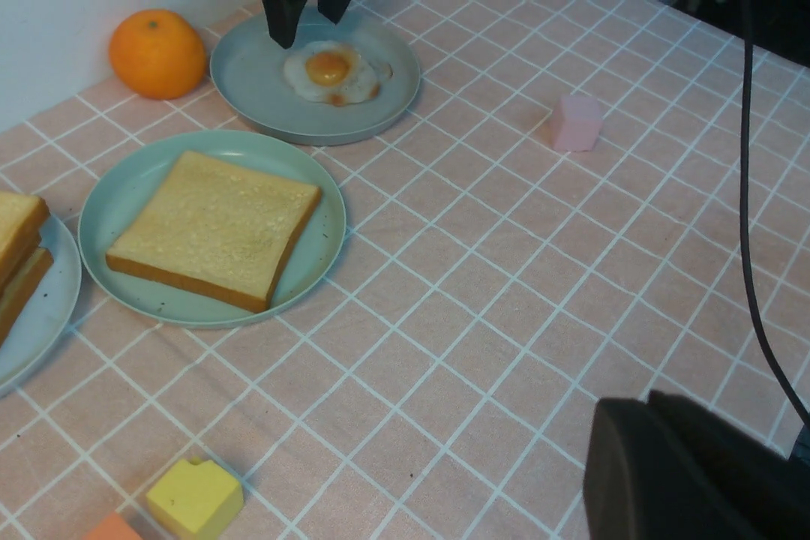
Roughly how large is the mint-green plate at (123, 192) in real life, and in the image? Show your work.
True size ≈ 18.9 cm
Edge pixels: (79, 229), (344, 229)
Apparent size = 344 - 79 = 265 px
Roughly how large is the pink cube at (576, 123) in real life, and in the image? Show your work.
True size ≈ 4.7 cm
Edge pixels: (576, 96), (576, 151)
Apparent size = 151 - 96 = 55 px
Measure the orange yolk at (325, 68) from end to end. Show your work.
True size ≈ 4.0 cm
Edge pixels: (309, 77), (346, 59)
Apparent size = sqrt((346 - 309)^2 + (77 - 59)^2) = 41 px
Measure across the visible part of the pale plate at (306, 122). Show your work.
True size ≈ 18.8 cm
Edge pixels: (211, 68), (419, 84)
Apparent size = sqrt((419 - 211)^2 + (84 - 68)^2) = 209 px
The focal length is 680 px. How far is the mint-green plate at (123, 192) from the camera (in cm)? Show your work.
Distance from the camera = focal length * true size / apparent size = 680 * 18.9 / 265 = 48.5 cm
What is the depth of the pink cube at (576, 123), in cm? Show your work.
Distance from the camera = focal length * true size / apparent size = 680 * 4.7 / 55 = 58.1 cm
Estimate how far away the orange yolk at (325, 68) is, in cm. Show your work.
Distance from the camera = focal length * true size / apparent size = 680 * 4.0 / 41 = 66.3 cm
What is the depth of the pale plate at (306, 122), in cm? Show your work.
Distance from the camera = focal length * true size / apparent size = 680 * 18.8 / 209 = 61.2 cm
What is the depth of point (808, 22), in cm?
79.5
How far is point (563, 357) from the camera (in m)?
0.474
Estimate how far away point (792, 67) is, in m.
0.711
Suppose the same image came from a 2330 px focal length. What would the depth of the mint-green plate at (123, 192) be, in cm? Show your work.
Distance from the camera = focal length * true size / apparent size = 2330 * 18.9 / 265 = 166.2 cm
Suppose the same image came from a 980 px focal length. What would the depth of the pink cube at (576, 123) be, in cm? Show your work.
Distance from the camera = focal length * true size / apparent size = 980 * 4.7 / 55 = 83.7 cm
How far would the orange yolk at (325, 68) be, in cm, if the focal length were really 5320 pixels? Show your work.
Distance from the camera = focal length * true size / apparent size = 5320 * 4.0 / 41 = 519.0 cm
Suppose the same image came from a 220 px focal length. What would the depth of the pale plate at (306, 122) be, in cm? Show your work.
Distance from the camera = focal length * true size / apparent size = 220 * 18.8 / 209 = 19.8 cm
